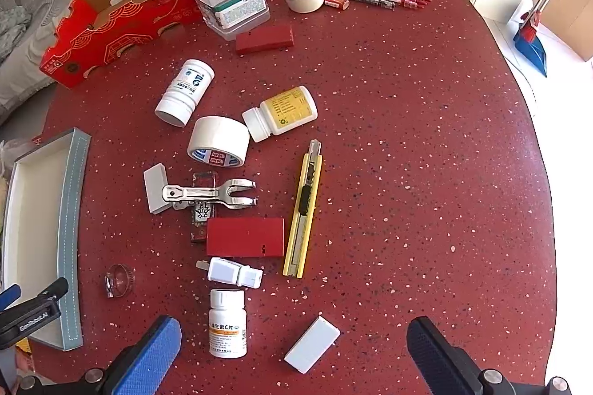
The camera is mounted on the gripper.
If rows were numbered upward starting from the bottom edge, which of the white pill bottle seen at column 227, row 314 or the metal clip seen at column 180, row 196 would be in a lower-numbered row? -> the white pill bottle
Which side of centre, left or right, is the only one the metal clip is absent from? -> right
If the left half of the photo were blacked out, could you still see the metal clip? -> no
